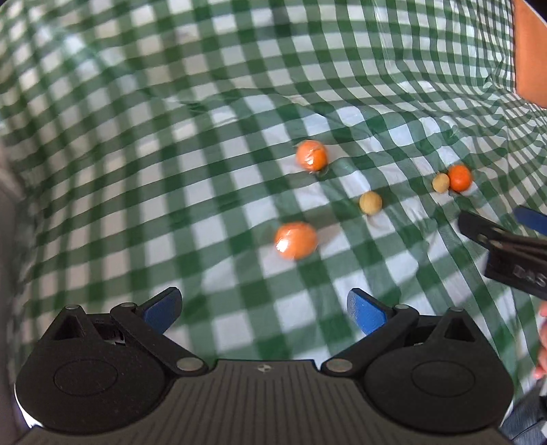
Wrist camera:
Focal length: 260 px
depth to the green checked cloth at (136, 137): 34.0 cm.
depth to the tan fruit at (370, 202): 26.4 cm.
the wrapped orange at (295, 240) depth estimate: 23.8 cm.
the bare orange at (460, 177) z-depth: 26.7 cm.
